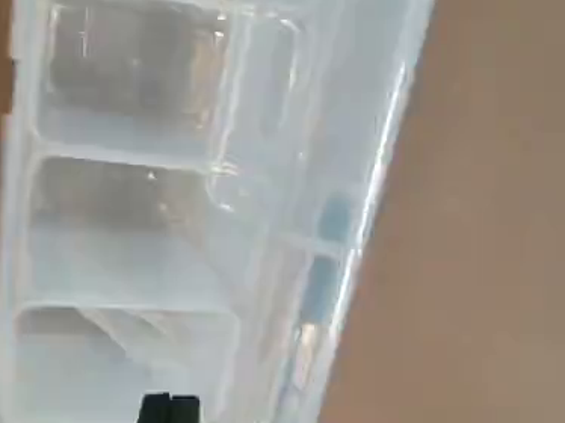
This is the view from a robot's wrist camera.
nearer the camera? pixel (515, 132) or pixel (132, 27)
Pixel (132, 27).

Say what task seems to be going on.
possibly handling or sorting into a plastic organizer

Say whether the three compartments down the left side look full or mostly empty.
mostly empty

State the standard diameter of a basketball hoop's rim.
18 inches (about 46 cm)

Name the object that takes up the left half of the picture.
a translucent plastic compartment box

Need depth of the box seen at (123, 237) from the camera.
279 mm.

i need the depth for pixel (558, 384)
466 mm.

